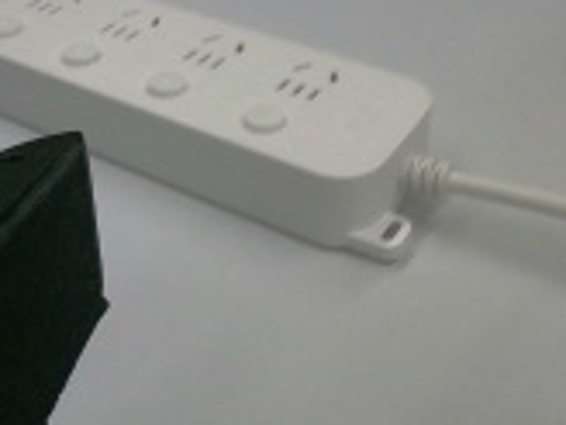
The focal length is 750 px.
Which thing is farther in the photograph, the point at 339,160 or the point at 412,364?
the point at 339,160

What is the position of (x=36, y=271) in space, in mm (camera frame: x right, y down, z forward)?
(-29, 7, 90)

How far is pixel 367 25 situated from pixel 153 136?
152mm

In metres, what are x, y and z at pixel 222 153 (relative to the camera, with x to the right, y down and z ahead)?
(-0.020, -0.020, 0.255)

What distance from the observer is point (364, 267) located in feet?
0.809

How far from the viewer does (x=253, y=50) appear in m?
0.295

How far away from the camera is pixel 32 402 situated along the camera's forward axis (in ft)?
0.291

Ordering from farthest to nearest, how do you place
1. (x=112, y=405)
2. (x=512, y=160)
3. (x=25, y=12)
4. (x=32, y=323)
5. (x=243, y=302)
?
(x=25, y=12), (x=512, y=160), (x=243, y=302), (x=112, y=405), (x=32, y=323)

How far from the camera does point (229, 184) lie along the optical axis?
0.260 meters

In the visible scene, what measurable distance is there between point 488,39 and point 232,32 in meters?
0.133

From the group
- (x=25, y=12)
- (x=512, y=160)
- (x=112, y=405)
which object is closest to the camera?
(x=112, y=405)

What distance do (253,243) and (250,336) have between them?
4.0 cm

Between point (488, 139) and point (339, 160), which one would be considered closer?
point (339, 160)

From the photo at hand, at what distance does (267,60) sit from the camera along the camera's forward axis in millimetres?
289

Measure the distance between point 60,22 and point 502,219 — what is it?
0.196 meters

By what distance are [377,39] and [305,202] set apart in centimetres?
14.8

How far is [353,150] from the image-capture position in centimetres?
24.4

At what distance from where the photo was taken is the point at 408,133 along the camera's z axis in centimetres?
25.1

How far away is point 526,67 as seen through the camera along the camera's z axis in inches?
13.37

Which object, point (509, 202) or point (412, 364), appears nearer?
point (412, 364)

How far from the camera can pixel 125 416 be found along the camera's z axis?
0.206 m

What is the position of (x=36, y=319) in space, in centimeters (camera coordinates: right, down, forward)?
(-2.9, 1.3, 9.0)

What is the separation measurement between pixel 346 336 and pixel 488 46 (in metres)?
0.192
